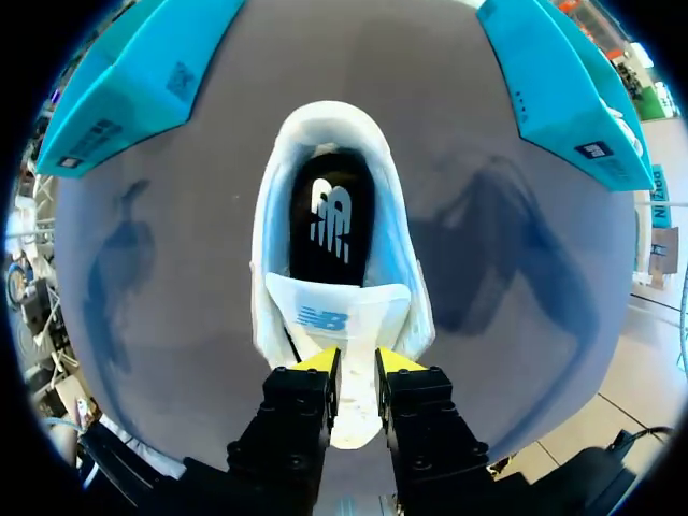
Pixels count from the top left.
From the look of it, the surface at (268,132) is 181 millimeters from the camera.
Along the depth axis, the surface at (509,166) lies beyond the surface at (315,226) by 50 millimeters.
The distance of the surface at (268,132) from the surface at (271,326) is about 181 millimeters.
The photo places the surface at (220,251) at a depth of 193 millimeters.
